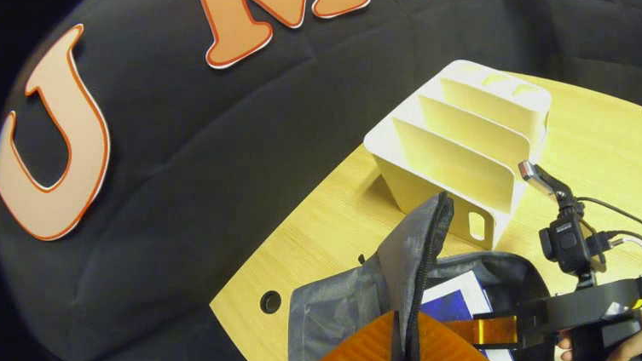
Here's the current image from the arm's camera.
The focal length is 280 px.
As seen in the photo, which lies farther from the camera: the bookshelf or the surface at (309, 95)? Reply in plain English.
Comparing how far the bookshelf and the surface at (309, 95) are from the camera, the farther is the surface at (309, 95).
Locate the table with one point.
(604, 149)
Distance of the surface at (228, 129) from the lens? No need to be exact. Reply in plain English.
In this image, the depth of the surface at (228, 129) is roughly 47 cm.
